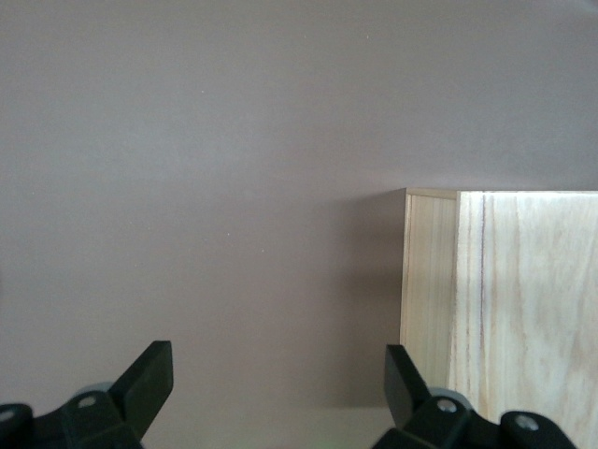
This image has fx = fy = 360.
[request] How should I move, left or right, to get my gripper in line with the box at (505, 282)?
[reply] right
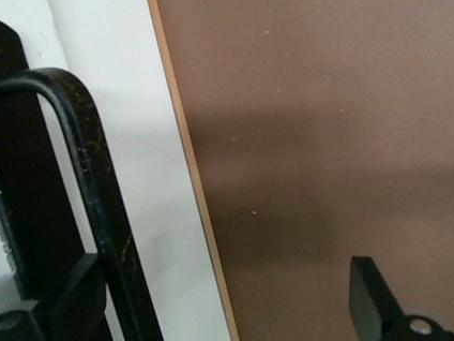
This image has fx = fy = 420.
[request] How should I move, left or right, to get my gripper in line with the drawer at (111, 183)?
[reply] left
